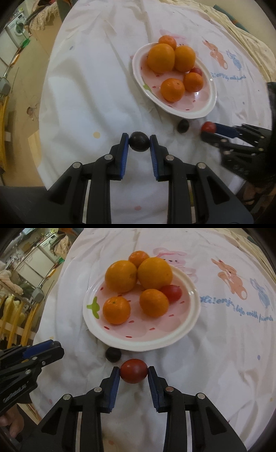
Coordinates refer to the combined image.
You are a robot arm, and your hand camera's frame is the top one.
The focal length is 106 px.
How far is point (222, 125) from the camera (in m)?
0.144
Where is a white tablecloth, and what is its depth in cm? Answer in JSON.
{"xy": [89, 82], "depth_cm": 15.1}
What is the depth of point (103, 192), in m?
0.044
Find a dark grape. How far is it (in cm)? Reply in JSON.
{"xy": [139, 141], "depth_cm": 11.3}
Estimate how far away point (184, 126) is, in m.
0.167
